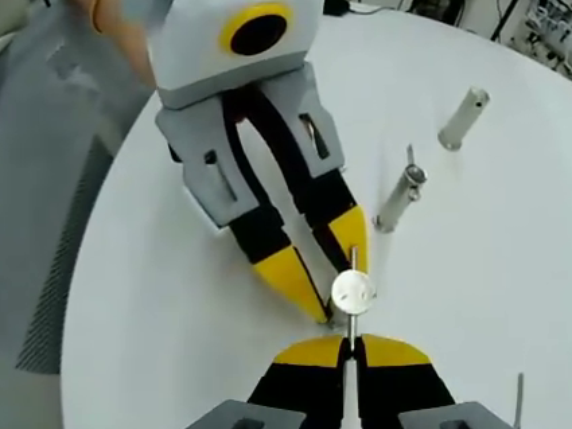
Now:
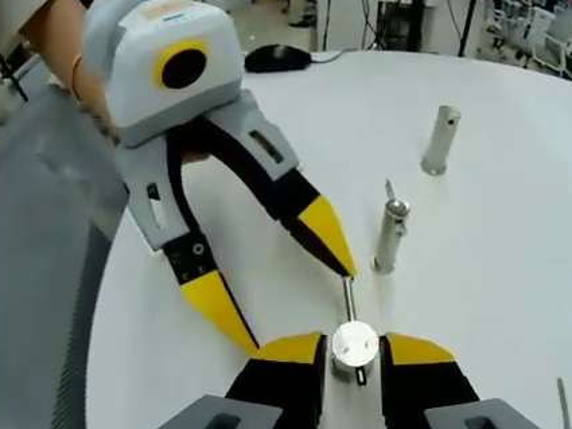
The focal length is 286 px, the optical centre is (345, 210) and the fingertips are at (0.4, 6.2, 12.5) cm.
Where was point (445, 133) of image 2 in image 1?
[470, 113]
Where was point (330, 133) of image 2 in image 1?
[358, 85]
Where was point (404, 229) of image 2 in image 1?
[417, 195]
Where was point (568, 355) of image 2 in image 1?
[532, 358]
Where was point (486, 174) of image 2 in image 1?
[498, 162]
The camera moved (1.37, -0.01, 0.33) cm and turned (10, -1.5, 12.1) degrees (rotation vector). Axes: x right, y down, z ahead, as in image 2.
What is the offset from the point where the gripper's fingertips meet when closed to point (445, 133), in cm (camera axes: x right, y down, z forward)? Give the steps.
In image 1: (470, 113)
Lens distortion: too large to triangulate
Estimated depth ≈ 22.3 cm
Right of the camera ≈ 8.4 cm
Down from the camera ≈ -6.5 cm
Offset = (right, down, depth) − fingertips = (8.4, -6.5, 22.3) − (0.4, 6.2, 12.5) = (8.0, -12.7, 9.8) cm
Between the fingers? no
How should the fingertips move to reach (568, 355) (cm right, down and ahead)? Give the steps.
In image 1: (532, 358)
Lens distortion: too large to triangulate
Estimated depth ≈ 14.5 cm
Right of the camera ≈ 16.9 cm
Down from the camera ≈ 11.0 cm
Offset = (right, down, depth) − fingertips = (16.9, 11.0, 14.5) − (0.4, 6.2, 12.5) = (16.5, 4.8, 2.0) cm
Between the fingers? no
